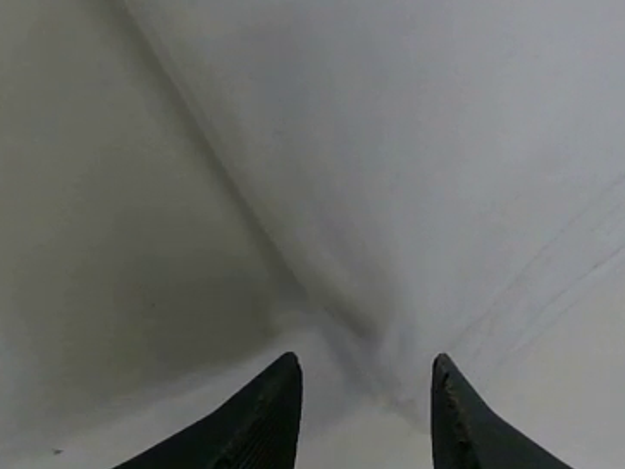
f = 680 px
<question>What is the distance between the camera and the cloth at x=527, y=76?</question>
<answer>About 15 cm</answer>
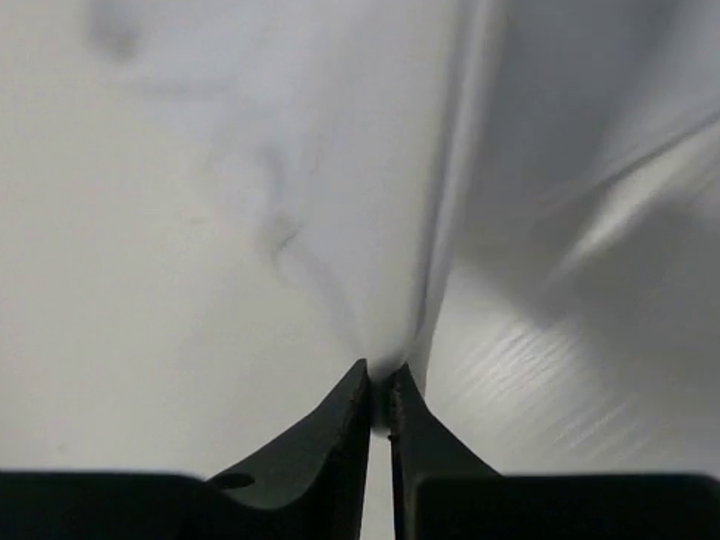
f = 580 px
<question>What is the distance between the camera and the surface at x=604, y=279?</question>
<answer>About 16 cm</answer>
